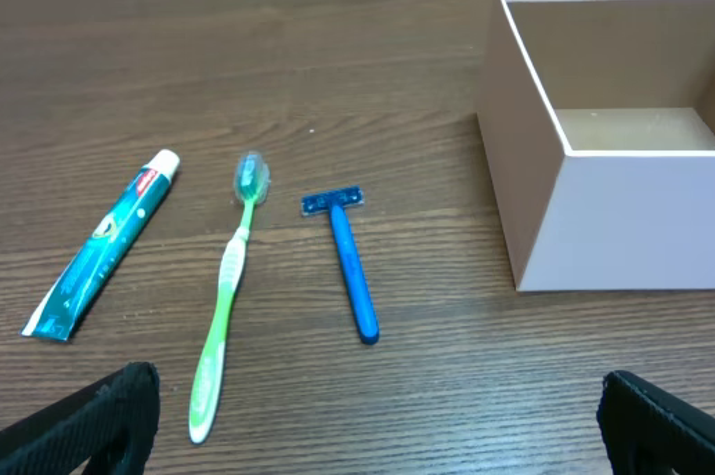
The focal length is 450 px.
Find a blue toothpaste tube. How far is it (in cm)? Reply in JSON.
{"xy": [67, 301], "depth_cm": 25.0}
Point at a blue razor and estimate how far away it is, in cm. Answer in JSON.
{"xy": [331, 200], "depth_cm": 30.6}
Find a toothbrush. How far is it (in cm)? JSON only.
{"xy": [251, 177], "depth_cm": 30.5}
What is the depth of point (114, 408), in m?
0.079
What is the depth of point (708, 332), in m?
0.238
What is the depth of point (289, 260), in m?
0.280
